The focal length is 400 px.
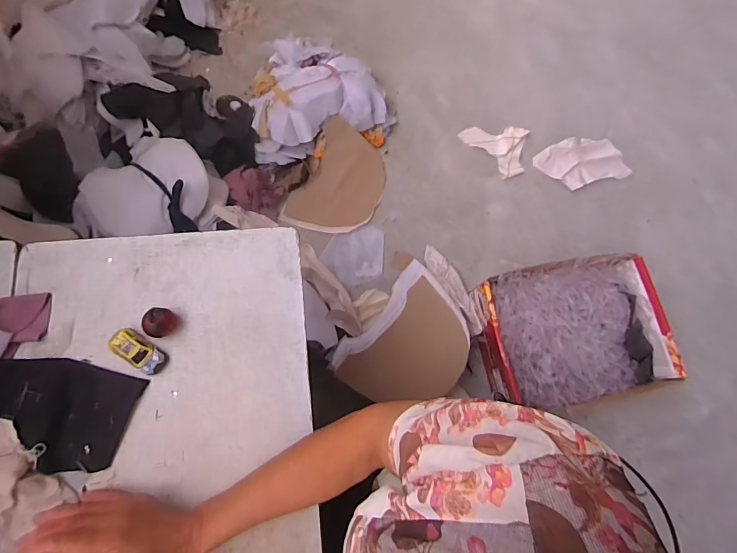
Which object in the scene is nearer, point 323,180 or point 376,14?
point 323,180

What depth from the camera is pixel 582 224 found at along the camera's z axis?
108.0 cm

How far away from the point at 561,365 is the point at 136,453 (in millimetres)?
754

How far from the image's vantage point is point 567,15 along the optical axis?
1.231m

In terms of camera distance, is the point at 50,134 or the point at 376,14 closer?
the point at 50,134

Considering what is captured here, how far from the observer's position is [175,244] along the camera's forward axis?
0.511 meters

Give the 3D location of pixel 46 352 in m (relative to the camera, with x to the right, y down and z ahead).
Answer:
(-0.366, 0.086, 0.459)

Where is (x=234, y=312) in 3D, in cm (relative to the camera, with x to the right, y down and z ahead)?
(-16.5, 4.4, 49.4)

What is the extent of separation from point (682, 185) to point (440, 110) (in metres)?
0.668

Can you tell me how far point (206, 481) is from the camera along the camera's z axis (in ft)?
1.439

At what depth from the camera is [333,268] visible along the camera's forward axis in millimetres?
976

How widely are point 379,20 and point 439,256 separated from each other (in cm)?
72.9

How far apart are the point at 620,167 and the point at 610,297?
0.432 metres

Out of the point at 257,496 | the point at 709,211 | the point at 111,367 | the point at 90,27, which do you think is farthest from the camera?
the point at 709,211

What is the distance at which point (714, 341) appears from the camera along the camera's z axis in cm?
100.0

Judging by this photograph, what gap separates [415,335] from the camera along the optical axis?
0.833 m

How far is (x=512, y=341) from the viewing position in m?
0.816

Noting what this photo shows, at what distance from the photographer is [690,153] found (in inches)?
43.11

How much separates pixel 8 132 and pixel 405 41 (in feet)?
3.261

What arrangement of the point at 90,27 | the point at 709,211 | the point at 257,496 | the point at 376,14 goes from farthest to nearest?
the point at 376,14 > the point at 709,211 > the point at 90,27 > the point at 257,496

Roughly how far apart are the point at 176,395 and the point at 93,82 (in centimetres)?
81.7

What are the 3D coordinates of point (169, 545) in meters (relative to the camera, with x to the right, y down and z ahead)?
(-0.182, 0.246, 0.369)

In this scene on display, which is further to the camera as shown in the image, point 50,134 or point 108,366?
point 50,134
